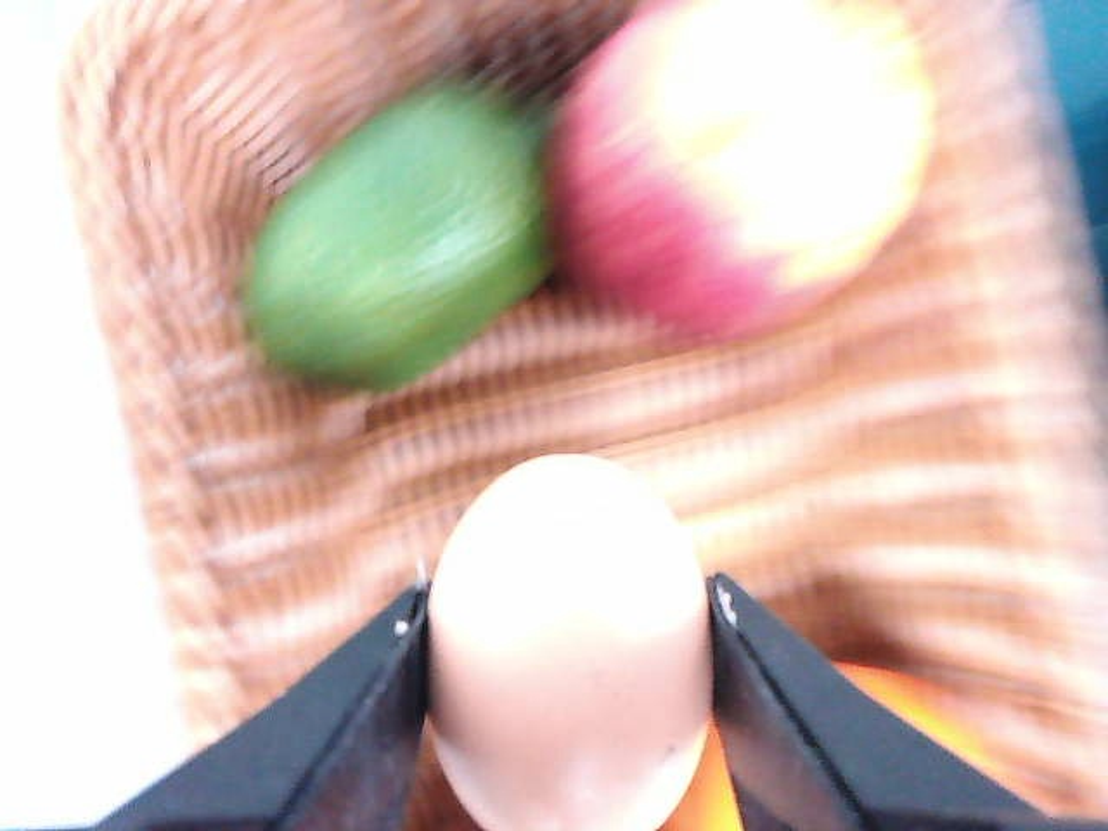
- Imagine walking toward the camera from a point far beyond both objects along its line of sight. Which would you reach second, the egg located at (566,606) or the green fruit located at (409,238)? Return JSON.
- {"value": "the egg"}
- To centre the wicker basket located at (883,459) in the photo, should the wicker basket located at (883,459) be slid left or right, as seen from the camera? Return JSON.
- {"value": "left"}
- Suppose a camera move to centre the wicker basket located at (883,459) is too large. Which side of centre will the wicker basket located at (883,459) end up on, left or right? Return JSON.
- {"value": "left"}
